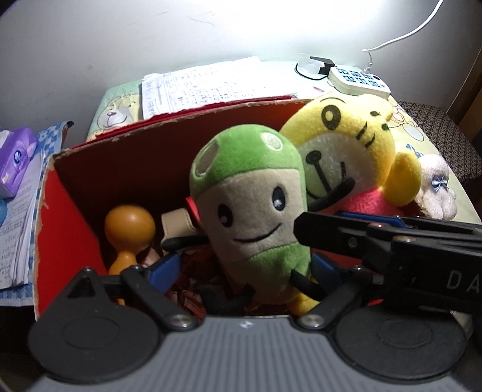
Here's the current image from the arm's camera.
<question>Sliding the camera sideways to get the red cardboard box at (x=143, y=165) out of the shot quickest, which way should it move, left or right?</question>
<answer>Right</answer>
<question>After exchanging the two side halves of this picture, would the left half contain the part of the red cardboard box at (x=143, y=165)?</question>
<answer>No</answer>
